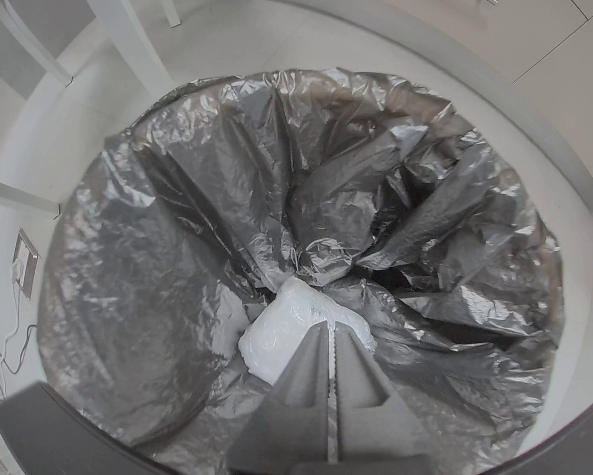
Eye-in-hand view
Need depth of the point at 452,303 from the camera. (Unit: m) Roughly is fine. Close to 0.09 m.
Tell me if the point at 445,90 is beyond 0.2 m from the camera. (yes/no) Yes.
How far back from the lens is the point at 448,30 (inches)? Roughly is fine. 9 in.
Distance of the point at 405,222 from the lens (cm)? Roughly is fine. Depth: 9 cm.
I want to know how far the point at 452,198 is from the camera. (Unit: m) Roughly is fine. Close to 0.07 m.
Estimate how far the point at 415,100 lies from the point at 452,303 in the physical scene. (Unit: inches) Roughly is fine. Around 4 in, point to point.
